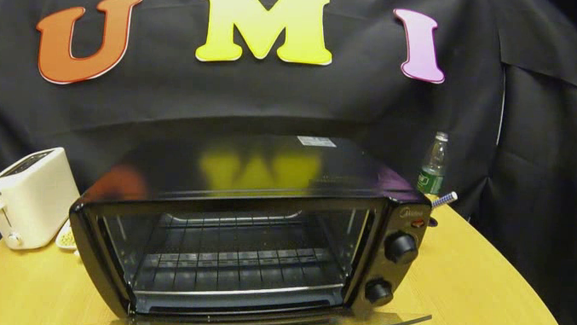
Is the oven located at (x=244, y=241) nearer to the point the photo was taken from than the spot at pixel (x=202, y=200)? Write 1 for yes and 0 for no. Answer: 0
So how far away from us is the toaster located at (x=29, y=198) in this picture? Give it in centimetres. Answer: 30.4 cm.
Would the bottle located at (x=432, y=166) be farther from the viewpoint than the spot at pixel (x=355, y=285)? Write 1 for yes and 0 for no. Answer: 1
Distance from the toaster located at (x=29, y=198) to the bottle located at (x=432, y=166)? Give it in centimetres. Answer: 79.3 cm.
For the log: distance between the spot at pixel (x=457, y=209) and the spot at pixel (x=355, y=285)? Give it in centimetres. Answer: 86.3 cm.
